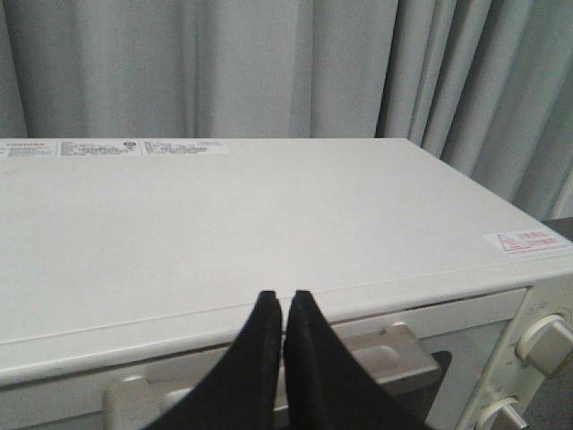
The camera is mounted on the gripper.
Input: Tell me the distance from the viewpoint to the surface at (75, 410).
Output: 16.0 cm
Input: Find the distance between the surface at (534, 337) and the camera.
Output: 26.3 cm
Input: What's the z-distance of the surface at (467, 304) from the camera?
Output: 22.3 cm
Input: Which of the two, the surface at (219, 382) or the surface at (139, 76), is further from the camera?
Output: the surface at (139, 76)
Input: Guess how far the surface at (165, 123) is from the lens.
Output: 44.0 cm
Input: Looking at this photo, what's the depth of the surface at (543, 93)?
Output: 63.5 cm
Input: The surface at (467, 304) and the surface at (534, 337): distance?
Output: 7.3 cm
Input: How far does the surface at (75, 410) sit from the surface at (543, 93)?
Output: 68.6 cm
